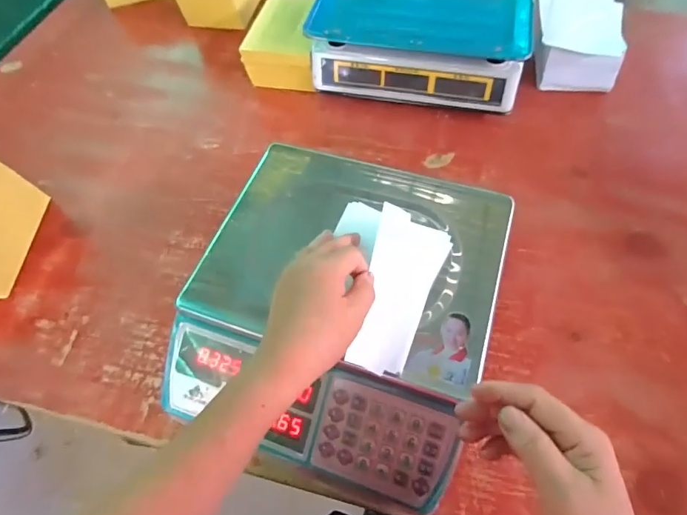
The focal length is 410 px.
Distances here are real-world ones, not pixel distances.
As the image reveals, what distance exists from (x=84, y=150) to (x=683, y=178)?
2.954 ft

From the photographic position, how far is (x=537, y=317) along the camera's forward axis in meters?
0.471

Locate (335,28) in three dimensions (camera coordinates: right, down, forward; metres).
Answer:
(-0.011, -0.343, 0.606)

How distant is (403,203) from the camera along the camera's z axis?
1.498 ft

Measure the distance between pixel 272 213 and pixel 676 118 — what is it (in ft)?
2.177

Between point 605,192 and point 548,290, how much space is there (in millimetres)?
184

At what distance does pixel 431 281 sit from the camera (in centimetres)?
39.8

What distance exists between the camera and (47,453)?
4.309 ft

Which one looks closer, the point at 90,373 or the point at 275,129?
the point at 90,373

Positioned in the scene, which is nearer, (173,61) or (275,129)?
(275,129)

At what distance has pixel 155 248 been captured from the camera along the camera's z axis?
1.904ft

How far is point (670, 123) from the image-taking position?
62.1 centimetres

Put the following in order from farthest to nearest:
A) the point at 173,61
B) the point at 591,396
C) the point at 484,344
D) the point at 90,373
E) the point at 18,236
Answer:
the point at 173,61, the point at 18,236, the point at 90,373, the point at 591,396, the point at 484,344

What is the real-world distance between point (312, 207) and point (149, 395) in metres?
0.279

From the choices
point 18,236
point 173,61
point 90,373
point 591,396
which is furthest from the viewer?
point 173,61

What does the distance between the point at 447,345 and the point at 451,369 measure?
0.021 m

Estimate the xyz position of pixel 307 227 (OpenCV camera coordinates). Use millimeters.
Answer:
(-38, -33, 451)

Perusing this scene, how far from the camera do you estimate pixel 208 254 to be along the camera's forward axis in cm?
44.3

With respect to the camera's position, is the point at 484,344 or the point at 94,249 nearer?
the point at 484,344

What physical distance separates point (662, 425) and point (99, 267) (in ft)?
2.244

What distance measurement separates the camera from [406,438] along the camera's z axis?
0.374m

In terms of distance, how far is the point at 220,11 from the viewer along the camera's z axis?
2.469 ft

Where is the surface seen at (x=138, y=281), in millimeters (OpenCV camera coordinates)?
(-265, 30, 555)
